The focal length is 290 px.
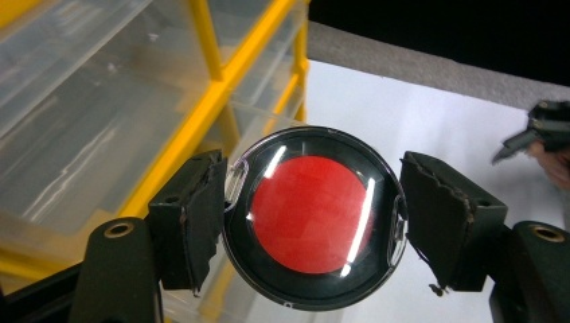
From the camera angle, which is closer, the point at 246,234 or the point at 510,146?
the point at 246,234

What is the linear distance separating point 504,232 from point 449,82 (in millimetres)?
1494

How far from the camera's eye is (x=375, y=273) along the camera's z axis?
3.04 inches

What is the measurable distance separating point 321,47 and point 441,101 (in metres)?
1.132

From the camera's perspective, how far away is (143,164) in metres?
0.135

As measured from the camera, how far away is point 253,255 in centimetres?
7.7

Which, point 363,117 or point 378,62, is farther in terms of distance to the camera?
point 378,62

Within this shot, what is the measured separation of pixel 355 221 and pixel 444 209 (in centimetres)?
2.2

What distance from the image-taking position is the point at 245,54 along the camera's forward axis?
0.607 ft

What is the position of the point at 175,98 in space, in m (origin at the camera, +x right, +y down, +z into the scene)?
(-0.055, -0.031, 0.147)

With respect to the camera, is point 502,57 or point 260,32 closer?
point 260,32

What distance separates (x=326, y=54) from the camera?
1437 mm

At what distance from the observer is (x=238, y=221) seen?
0.263ft

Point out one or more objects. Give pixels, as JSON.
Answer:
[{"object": "clear black-rimmed case", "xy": [309, 217]}]

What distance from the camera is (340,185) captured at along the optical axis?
3.33 inches

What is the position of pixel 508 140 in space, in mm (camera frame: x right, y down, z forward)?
(209, -19, 267)

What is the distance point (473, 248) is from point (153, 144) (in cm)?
13.2

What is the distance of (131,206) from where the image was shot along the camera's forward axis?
0.131 metres
